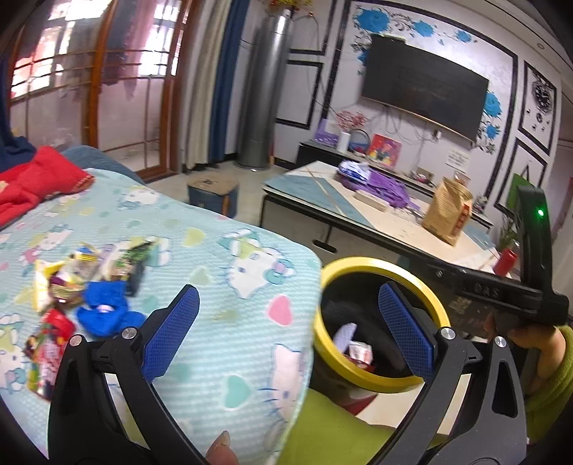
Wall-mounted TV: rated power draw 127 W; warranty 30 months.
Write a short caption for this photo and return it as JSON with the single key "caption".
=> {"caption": "A black gripper beside a bed with a cartoon-print cover, with a yellow-rimmed bin and a wall-mounted TV in the room"}
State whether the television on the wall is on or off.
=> Off, with a dark screen
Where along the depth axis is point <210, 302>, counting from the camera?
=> 8.3 inches
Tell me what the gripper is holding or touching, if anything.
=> The gripper isn't holding anything; its jaws are open and empty.
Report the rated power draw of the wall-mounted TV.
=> The wall-mounted TV has a rated power draw of 127 W.
